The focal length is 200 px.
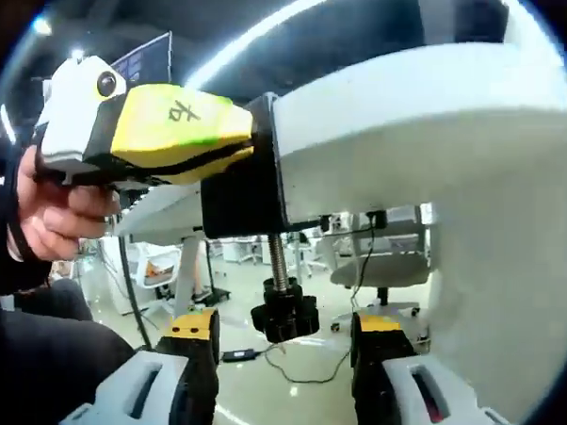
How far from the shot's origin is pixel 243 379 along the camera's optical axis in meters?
0.686

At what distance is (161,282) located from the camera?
4.013 ft

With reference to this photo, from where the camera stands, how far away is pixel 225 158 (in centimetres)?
7.2

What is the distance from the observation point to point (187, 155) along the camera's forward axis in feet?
0.208

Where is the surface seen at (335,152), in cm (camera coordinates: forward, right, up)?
(6.7, 1.9, 2.2)

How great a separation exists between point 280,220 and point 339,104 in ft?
0.146

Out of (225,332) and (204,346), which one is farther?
(225,332)

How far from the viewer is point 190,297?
1.972 ft

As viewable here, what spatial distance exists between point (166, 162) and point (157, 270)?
158.5 cm

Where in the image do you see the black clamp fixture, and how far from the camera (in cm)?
(245,193), 7.7 cm

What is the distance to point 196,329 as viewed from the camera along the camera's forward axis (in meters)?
0.075

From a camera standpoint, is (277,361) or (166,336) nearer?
(166,336)

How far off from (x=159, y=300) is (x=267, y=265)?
7.134ft

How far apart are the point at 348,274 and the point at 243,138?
0.909 meters

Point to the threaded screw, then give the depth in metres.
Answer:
[277,259], 0.101 metres

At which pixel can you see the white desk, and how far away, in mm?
[429,113], 39 mm

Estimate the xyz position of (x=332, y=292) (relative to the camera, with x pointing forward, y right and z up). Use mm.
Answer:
(1744, 469, -761)

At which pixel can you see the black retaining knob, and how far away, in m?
(284, 318), 0.096 m

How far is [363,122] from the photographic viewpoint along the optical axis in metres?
0.051

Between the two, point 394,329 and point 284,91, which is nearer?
point 394,329

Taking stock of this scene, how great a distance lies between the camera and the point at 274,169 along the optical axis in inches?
2.72
